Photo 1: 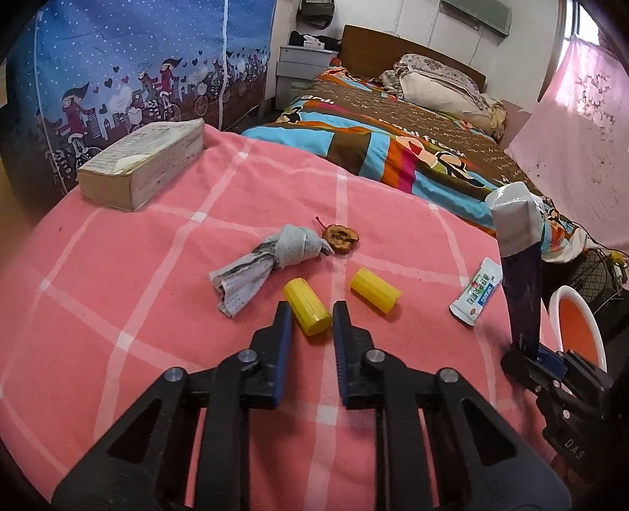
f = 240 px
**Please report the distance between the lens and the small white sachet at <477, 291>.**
152 millimeters

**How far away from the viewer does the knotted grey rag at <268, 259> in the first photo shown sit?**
129 millimeters

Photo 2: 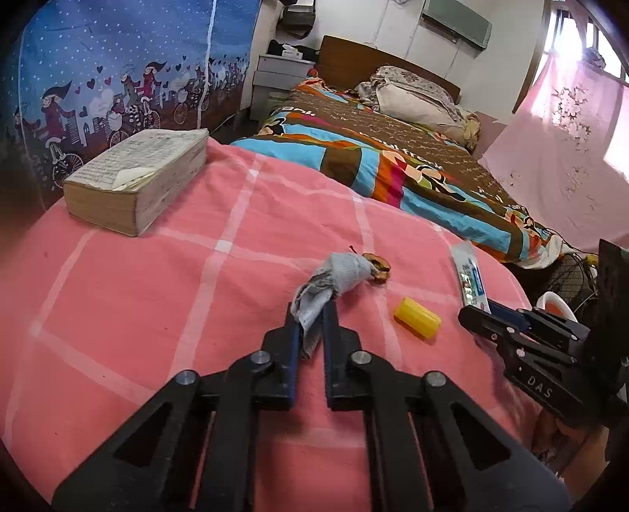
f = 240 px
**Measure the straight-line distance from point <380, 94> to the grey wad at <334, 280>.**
1851 millimeters

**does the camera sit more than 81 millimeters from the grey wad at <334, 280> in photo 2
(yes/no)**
Yes

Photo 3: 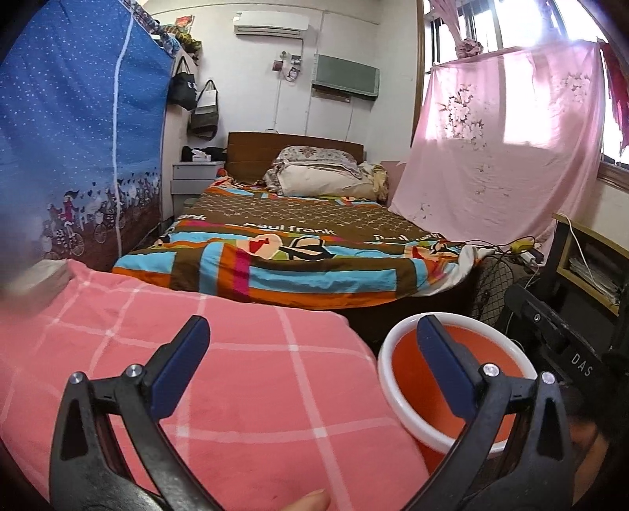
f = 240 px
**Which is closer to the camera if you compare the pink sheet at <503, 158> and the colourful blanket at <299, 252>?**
The colourful blanket

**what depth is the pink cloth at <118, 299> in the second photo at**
99 millimeters

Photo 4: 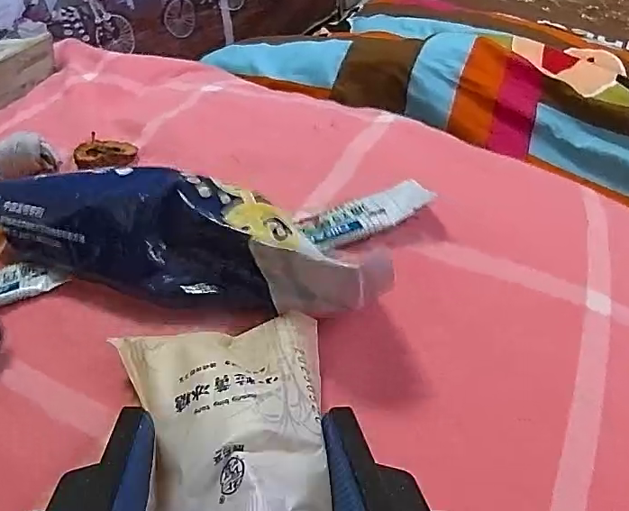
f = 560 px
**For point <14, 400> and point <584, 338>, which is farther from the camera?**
Point <584, 338>

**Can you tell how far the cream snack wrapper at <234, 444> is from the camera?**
103 millimeters

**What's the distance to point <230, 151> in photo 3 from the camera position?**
2172 millimeters

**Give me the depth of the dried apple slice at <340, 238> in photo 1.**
165 millimeters

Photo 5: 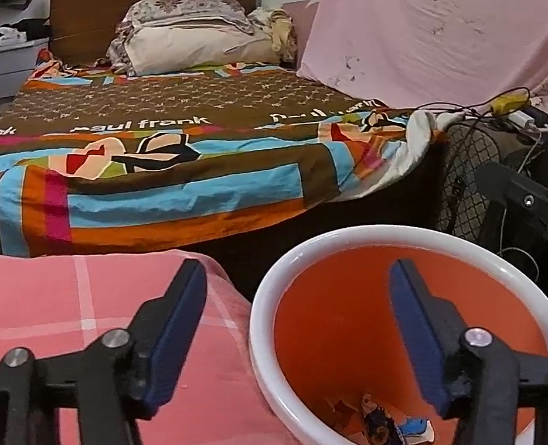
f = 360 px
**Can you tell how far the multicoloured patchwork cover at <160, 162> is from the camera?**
609 millimeters

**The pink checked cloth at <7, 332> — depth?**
180 millimeters

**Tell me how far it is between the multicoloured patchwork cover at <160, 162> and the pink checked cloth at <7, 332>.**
466 millimeters

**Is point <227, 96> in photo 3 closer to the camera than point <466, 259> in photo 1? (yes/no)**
No

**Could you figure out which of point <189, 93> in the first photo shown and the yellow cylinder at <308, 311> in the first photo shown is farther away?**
Point <189, 93> in the first photo shown

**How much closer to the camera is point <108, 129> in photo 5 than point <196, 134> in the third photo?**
1181 millimeters

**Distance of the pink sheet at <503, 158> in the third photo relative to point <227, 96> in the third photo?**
2470 millimeters

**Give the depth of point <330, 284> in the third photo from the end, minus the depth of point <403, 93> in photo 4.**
112 millimeters

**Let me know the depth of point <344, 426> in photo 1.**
88 millimeters

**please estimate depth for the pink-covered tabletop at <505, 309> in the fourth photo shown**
161 millimeters

